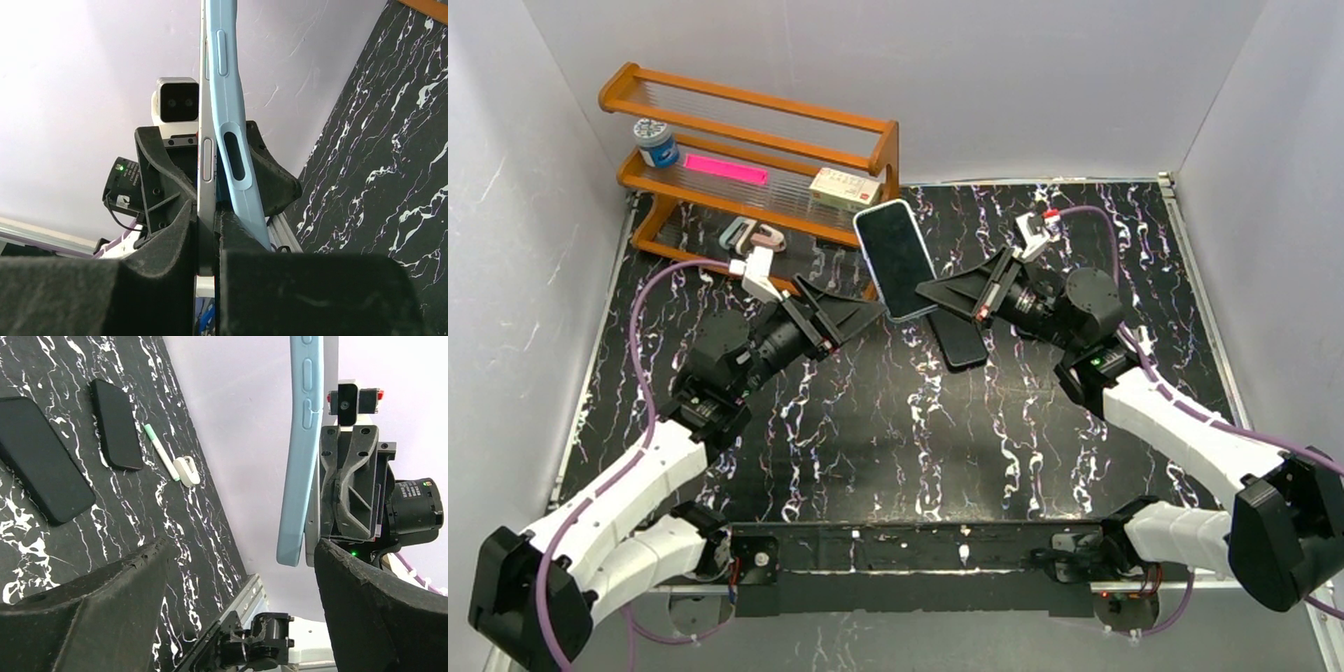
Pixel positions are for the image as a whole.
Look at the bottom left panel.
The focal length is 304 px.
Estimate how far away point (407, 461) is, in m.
0.667
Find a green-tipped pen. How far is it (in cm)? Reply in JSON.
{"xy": [165, 458], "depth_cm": 59.8}
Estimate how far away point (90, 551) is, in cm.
39.1
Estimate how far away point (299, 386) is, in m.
0.116
